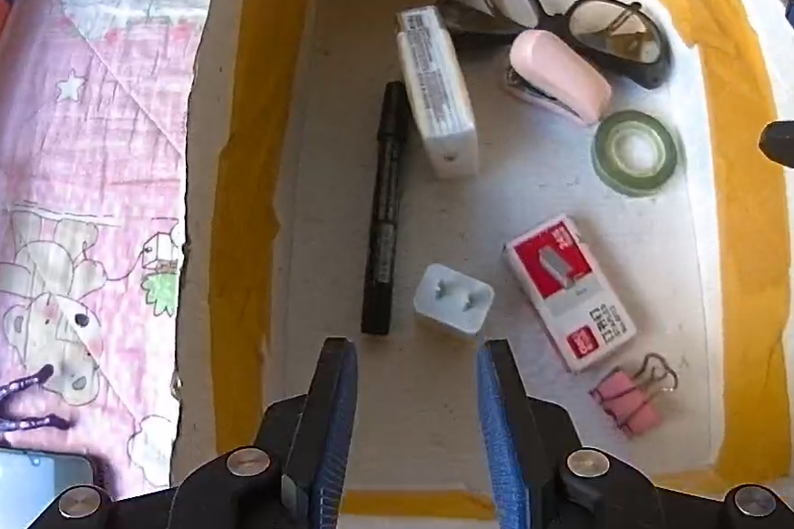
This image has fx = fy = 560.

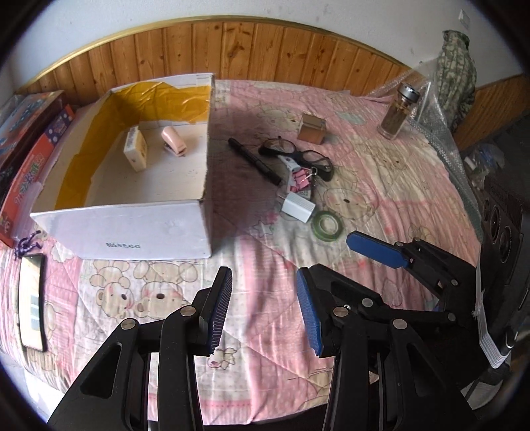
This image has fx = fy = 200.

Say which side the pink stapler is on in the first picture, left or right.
right

